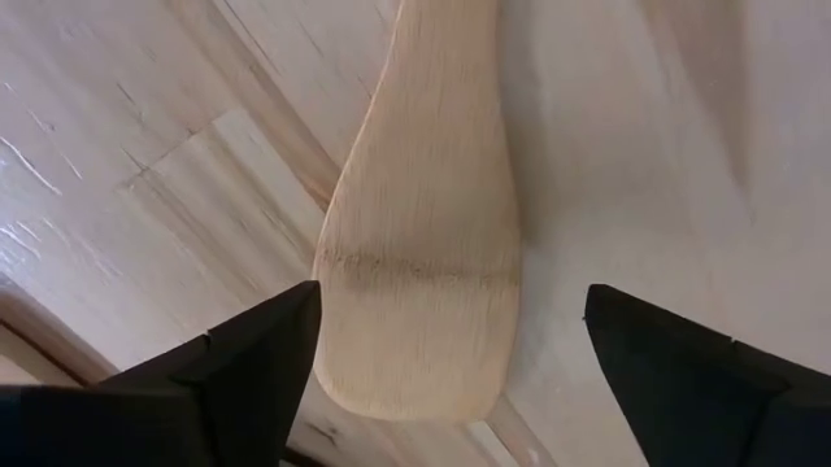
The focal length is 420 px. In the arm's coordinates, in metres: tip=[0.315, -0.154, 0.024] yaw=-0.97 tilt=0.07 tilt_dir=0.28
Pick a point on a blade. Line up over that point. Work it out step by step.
Blade: pixel (422, 260)
Spot straight below the gripper: (453, 295)
Gap right in the picture ~ -0.008 m
Gap up in the picture ~ 0.011 m
Picture right, in the arm's axes = (cos(yaw), sin(yaw)) = (cos(-0.97), sin(-0.97)) = (0.565, -0.825)
Picture up, in the arm's axes = (-sin(yaw), cos(yaw)) = (0.825, 0.565)
Move = gap right * picture right + gap up * picture up = -0.008 * (0.565, -0.825) + 0.011 * (0.825, 0.565) = (0.005, 0.013) m
Target = tip + move = (0.315, -0.154) + (0.005, 0.013) = (0.320, -0.141) m
Length of the move = sqrt(0.005**2 + 0.013**2) = 0.014 m
Lined up to begin with (within 0.02 m)? 0.014 < 0.02, so yes
